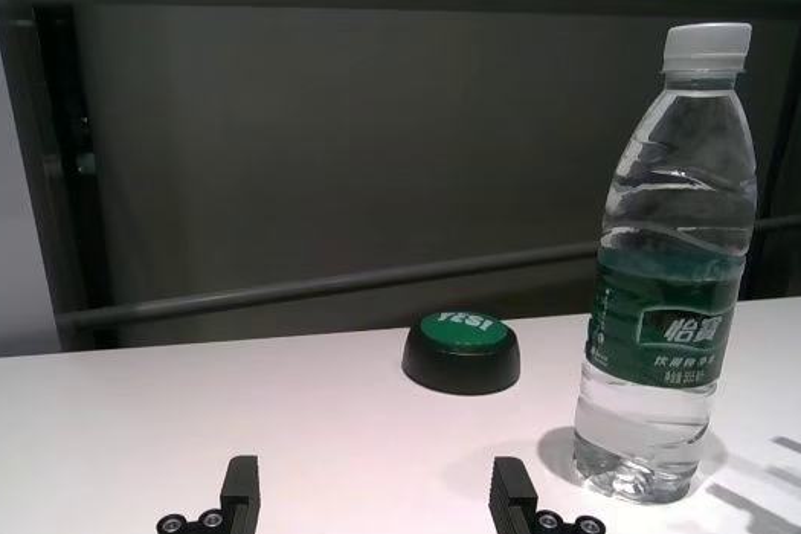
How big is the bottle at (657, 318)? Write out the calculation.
True size ~ 22.2 cm
Endpoints: (622, 498), (717, 22)
Size in the image = sqrt((717 - 622)**2 + (498 - 22)**2) = 485 px
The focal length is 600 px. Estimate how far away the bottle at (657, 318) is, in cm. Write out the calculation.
Distance from the camera = focal length * true size / size in the image = 600 * 22.2 / 485 = 27.5 cm
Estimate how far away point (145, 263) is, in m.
0.858
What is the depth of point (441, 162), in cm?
95.0
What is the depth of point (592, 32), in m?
0.958
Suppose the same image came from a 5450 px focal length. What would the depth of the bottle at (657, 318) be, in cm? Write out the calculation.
Distance from the camera = focal length * true size / size in the image = 5450 * 22.2 / 485 = 249.5 cm
